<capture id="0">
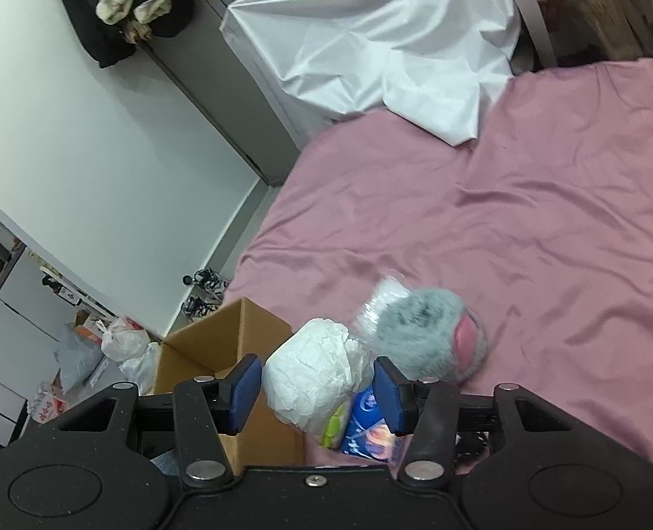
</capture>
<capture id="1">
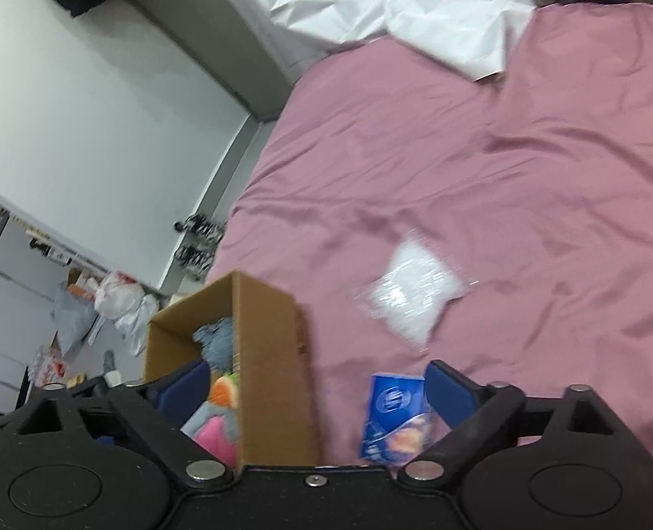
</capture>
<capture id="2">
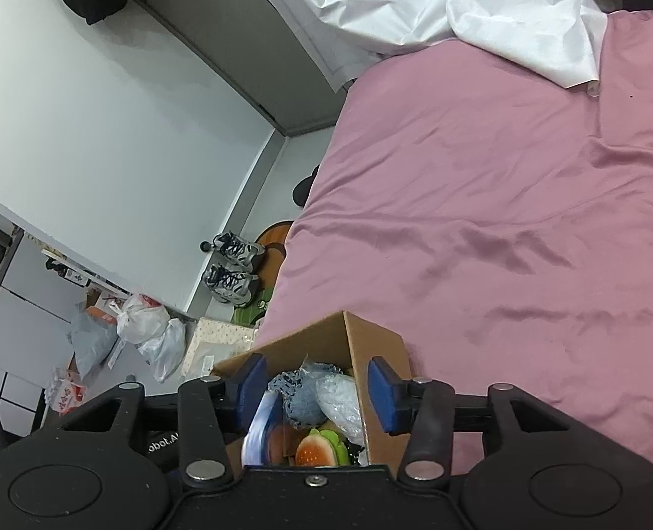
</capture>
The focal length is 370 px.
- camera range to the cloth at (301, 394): 30.2 cm
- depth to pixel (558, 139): 29.7 cm
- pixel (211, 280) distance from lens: 118.4 cm
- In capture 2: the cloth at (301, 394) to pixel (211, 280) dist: 95.3 cm
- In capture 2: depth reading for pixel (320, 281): 40.6 cm
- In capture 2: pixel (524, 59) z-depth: 34.8 cm
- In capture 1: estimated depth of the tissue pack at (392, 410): 25.6 cm
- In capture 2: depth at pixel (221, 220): 141.6 cm
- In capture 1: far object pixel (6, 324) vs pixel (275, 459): pixel (6, 324)
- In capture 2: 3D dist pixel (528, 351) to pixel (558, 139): 20.9 cm
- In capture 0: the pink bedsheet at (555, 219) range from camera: 31.4 cm
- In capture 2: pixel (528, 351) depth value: 24.0 cm
